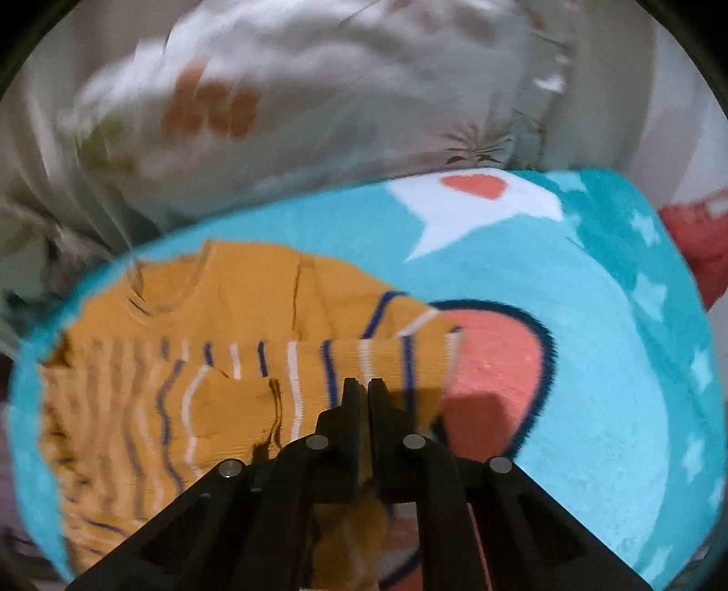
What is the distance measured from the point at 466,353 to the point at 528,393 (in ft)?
0.169

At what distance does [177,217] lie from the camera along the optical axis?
0.256 metres

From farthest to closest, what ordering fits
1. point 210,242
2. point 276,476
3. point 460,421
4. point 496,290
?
point 210,242, point 496,290, point 460,421, point 276,476

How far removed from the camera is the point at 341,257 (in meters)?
0.219

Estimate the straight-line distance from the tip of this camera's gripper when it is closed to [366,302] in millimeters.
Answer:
66

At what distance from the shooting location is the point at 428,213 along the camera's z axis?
9.05 inches

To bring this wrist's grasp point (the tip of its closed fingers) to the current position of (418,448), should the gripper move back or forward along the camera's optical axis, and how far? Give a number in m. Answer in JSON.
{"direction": "back", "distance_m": 0.057}

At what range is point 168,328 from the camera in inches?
7.97

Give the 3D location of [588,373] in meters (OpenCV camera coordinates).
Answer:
(0.166, 0.048, 0.147)

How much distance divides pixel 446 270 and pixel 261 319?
0.457 ft

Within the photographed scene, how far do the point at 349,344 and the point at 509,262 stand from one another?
0.141 m

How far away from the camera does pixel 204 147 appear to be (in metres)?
0.184

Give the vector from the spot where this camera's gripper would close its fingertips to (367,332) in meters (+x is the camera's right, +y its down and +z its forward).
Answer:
(0.004, -0.021, 0.042)

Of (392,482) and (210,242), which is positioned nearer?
(392,482)

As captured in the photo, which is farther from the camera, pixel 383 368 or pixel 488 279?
pixel 488 279

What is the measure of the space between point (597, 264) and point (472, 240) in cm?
12.9

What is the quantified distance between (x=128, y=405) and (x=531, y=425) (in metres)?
0.307

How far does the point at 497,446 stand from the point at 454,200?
0.205 metres

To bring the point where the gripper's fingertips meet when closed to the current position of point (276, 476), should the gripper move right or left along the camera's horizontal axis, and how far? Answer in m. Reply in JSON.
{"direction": "left", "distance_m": 0.023}

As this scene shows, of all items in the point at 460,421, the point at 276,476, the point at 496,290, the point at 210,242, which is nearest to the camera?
the point at 276,476

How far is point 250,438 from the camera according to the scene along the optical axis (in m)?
0.143

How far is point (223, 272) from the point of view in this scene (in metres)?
0.219

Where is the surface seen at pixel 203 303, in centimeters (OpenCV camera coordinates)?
(-13.0, -0.3, 20.8)

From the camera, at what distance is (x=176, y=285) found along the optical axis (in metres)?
0.230

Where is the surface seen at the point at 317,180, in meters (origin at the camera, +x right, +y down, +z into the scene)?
(-0.039, -0.120, 0.244)

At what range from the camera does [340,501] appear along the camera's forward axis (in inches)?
2.52
